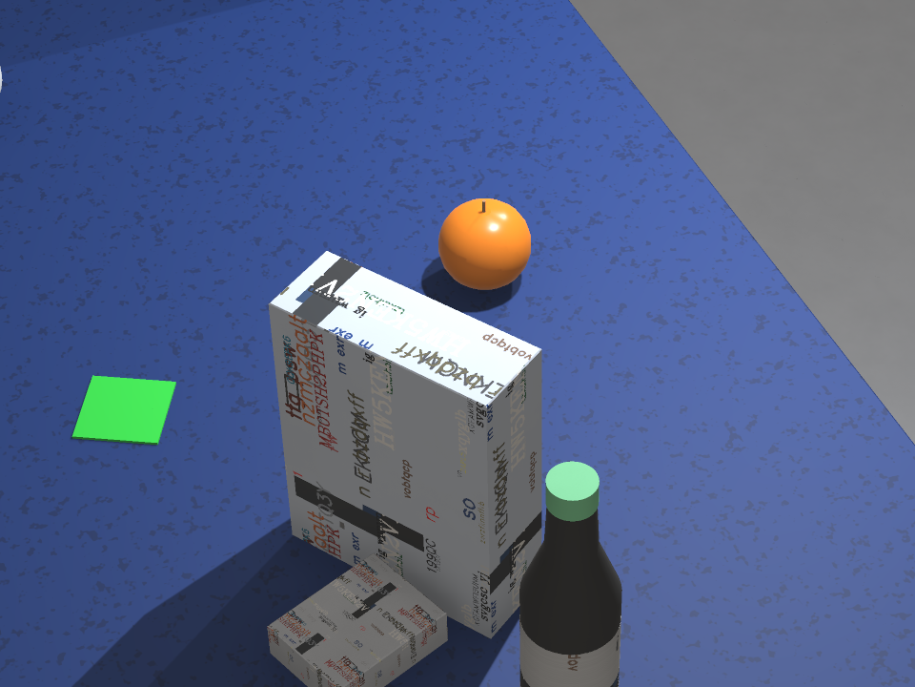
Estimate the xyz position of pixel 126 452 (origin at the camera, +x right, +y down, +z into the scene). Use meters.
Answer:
(-0.232, 0.077, 1.696)

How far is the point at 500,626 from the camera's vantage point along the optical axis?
157.2 centimetres

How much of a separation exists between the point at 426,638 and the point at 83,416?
33.1cm

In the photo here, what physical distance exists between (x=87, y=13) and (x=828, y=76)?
4.625ft

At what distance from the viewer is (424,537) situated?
5.056 feet

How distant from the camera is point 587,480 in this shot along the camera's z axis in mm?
1351

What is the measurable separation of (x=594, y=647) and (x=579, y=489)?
115 mm

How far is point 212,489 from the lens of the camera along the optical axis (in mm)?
1669

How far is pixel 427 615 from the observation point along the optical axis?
5.069ft

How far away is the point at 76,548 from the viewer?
1.632 meters

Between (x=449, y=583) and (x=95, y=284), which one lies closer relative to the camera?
(x=449, y=583)

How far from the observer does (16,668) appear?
1558mm

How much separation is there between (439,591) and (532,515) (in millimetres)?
82

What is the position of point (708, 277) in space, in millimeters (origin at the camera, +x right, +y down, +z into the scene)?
(189, -50, 1814)

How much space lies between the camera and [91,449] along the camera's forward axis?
1.698 m

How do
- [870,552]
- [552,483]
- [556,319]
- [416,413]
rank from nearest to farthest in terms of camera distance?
[552,483]
[416,413]
[870,552]
[556,319]

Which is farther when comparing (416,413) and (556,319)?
(556,319)
